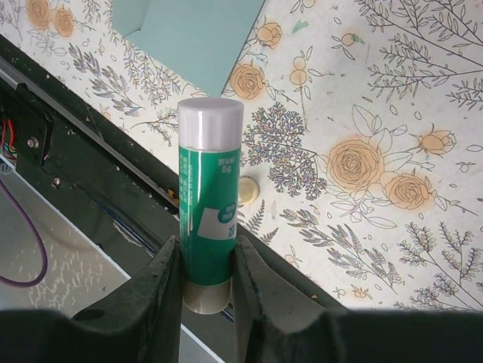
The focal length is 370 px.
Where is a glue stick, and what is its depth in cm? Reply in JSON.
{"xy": [210, 116], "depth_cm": 10.3}
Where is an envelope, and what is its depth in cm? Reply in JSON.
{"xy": [187, 23], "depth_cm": 30.6}
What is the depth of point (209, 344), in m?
0.423
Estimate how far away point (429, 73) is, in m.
0.234
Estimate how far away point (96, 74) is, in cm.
38.0
